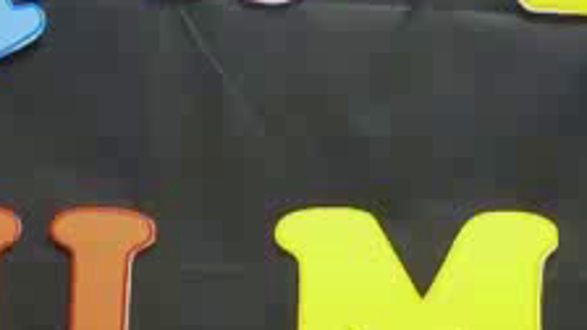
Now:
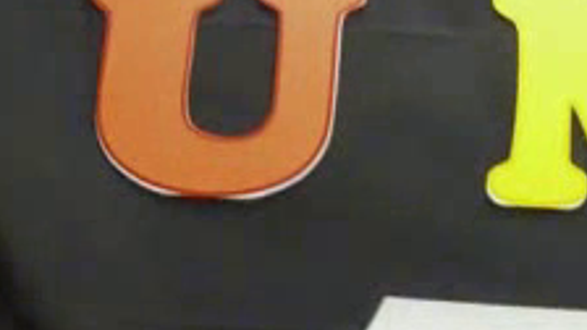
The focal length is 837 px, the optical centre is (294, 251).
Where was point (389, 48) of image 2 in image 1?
[177, 284]
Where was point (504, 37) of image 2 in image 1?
[286, 272]
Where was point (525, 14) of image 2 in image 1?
[306, 248]
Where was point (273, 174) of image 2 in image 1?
out of view
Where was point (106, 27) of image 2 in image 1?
out of view
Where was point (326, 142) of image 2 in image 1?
out of view
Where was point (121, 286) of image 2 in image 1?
out of view
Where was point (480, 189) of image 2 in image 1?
out of view
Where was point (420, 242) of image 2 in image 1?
out of view
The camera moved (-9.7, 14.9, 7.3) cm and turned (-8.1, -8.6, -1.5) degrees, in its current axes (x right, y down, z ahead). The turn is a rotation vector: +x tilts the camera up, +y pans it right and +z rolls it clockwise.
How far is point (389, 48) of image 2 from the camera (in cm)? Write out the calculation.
In image 1: (177, 284)
Lens distortion: too large to triangulate
Estimated depth: about 87.6 cm
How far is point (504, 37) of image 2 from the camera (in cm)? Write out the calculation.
In image 1: (286, 272)
Lens distortion: too large to triangulate
Estimated depth: about 86.1 cm
